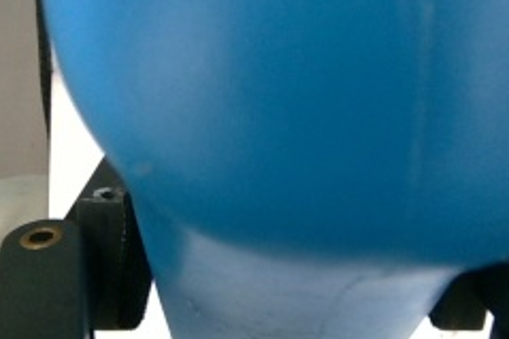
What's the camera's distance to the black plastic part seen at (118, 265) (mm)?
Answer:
roughly 91 mm
